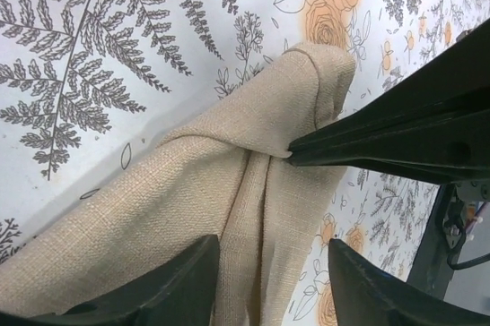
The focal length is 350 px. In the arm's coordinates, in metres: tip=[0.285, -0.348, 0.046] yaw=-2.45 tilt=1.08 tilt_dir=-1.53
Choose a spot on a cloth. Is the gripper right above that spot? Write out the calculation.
Cloth: pixel (216, 177)
Going straight down, the gripper lands at: (252, 241)
Error right in the picture ≈ -0.015 m
Error up in the picture ≈ 0.028 m
Picture right, in the arm's axes = (cos(yaw), sin(yaw)) = (cos(-2.45), sin(-2.45)) = (-0.770, -0.638)
Picture up, in the arm's axes = (-sin(yaw), cos(yaw)) = (0.638, -0.770)
Move = error right · picture right + error up · picture up = -0.015 · (-0.770, -0.638) + 0.028 · (0.638, -0.770) = (0.029, -0.012) m
New position = tip + move = (0.285, -0.348) + (0.029, -0.012) = (0.314, -0.360) m
Distance to move = √(0.029² + (-0.012)²) = 0.031 m
Lined up (within 0.02 m)? 0.031 ≥ 0.02, so no
